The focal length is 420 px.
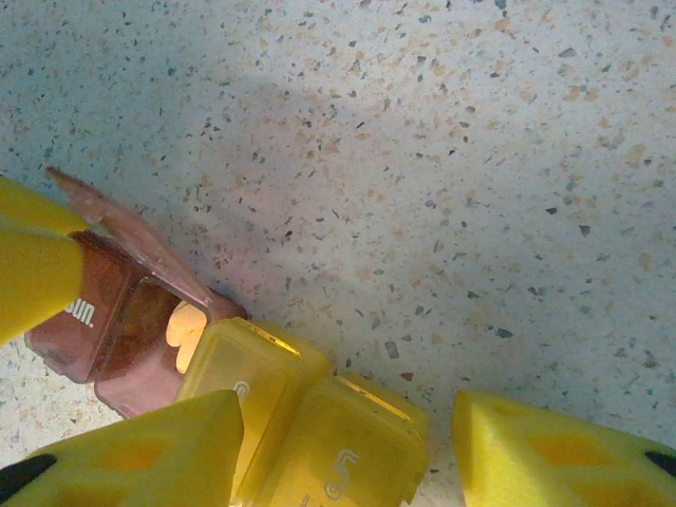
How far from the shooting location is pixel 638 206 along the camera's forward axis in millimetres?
95

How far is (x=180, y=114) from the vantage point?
142 mm

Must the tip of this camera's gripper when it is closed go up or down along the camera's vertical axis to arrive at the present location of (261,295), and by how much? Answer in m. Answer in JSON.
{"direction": "up", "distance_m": 0.023}

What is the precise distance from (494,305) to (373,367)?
3.5 cm

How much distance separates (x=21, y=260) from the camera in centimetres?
8.3

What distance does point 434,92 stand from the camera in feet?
0.372

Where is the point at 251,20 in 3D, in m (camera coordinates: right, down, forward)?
(-0.029, -0.079, 0.136)

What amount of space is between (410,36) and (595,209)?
2.70 inches

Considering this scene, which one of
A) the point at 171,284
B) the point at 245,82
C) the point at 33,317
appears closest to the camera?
the point at 33,317

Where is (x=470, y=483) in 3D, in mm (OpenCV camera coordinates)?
(27, 46, 83)

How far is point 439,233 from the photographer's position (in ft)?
0.358

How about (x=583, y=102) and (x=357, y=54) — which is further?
(x=357, y=54)

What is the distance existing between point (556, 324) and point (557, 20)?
0.077 m

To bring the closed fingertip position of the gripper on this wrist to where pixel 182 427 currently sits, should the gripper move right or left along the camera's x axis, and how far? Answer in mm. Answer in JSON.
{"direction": "left", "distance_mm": 29}

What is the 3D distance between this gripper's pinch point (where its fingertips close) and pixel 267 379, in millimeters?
19

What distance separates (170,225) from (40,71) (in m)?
0.099

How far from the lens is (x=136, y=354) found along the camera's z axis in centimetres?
11.4

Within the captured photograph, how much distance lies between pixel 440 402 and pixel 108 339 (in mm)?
91

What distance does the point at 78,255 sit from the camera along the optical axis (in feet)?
0.320

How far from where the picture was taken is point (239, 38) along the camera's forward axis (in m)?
0.137

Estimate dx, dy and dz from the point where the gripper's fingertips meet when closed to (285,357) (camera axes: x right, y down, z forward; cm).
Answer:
(-1.4, -1.2, 0.2)

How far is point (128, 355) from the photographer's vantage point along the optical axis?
4.51 inches

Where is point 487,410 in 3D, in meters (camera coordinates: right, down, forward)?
(0.028, 0.029, 0.078)

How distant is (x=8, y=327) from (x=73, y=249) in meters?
0.021

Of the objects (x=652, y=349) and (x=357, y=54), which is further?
(x=357, y=54)

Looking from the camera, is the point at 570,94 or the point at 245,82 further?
the point at 245,82

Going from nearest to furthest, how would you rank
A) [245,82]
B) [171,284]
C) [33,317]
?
[33,317], [171,284], [245,82]
